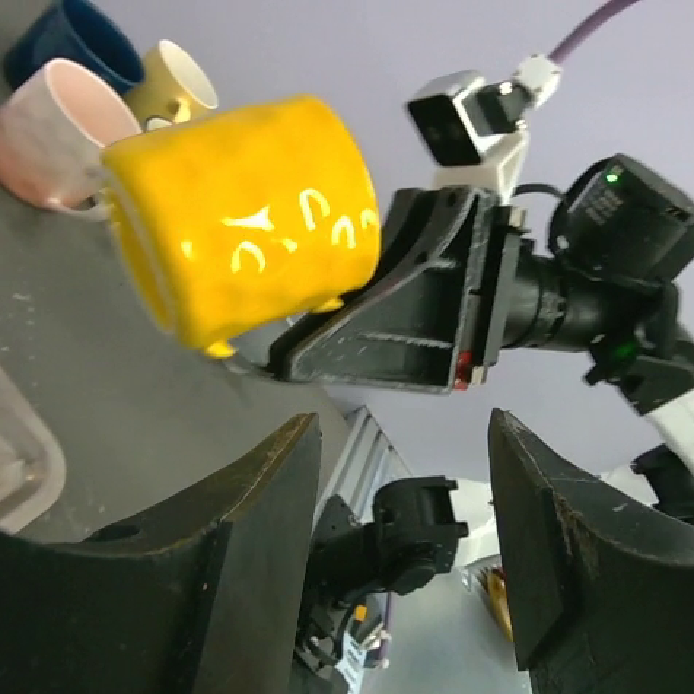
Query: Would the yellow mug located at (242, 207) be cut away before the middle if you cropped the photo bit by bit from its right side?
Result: no
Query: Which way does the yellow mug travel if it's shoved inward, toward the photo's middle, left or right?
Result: right
